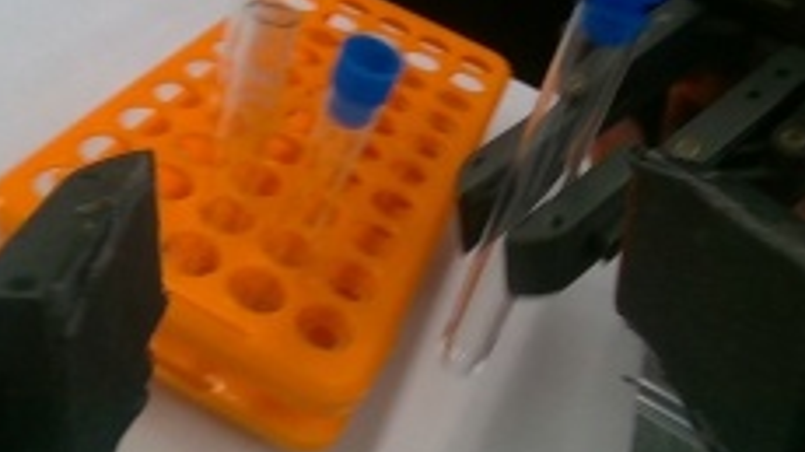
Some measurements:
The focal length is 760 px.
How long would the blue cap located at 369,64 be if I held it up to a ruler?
approx. 0.9 inches
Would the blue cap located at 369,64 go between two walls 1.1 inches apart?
yes
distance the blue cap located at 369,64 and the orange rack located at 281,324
approx. 3.0 inches
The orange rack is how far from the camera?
approx. 8.4 inches
